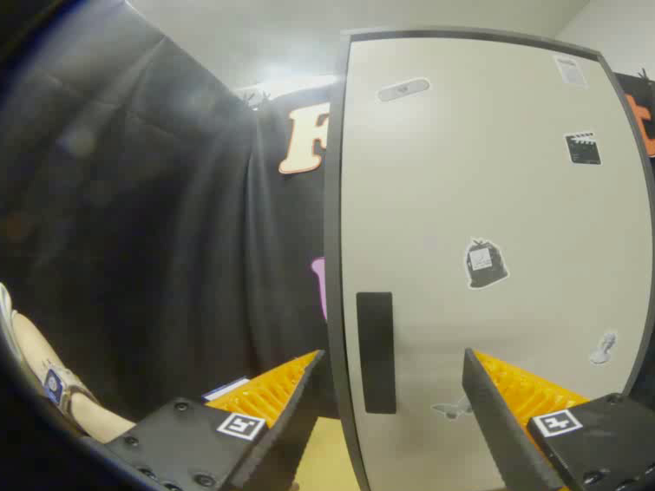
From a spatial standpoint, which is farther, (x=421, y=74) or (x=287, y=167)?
(x=287, y=167)

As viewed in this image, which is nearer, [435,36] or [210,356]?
[435,36]

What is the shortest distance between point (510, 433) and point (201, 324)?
915mm

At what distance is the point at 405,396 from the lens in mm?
228

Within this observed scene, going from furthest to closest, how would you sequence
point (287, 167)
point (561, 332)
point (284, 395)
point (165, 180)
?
point (287, 167) > point (165, 180) > point (561, 332) > point (284, 395)

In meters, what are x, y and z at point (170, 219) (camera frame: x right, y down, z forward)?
(-0.481, -0.081, 0.761)

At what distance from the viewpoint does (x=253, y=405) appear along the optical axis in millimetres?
94

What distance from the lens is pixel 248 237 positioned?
95.3 cm

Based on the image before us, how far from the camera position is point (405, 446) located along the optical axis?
223mm

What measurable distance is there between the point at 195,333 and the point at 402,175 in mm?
835

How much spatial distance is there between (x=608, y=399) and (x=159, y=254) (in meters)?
0.91

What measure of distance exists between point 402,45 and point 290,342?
2.996 ft

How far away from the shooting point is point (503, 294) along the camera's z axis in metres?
0.21

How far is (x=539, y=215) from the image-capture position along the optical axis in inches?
7.87

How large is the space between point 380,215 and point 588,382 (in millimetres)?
303

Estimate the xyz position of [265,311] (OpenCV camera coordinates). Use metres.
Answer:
(-0.213, 0.247, 0.909)

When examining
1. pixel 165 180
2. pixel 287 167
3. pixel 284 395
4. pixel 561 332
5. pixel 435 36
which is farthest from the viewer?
pixel 287 167

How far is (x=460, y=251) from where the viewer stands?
0.730 ft

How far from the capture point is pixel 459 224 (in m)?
0.22

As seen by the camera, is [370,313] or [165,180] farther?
[165,180]

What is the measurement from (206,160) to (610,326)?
1050mm

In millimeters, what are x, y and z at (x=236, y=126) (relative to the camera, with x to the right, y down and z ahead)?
(-364, -487, 933)

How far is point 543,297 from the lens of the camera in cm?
19.4
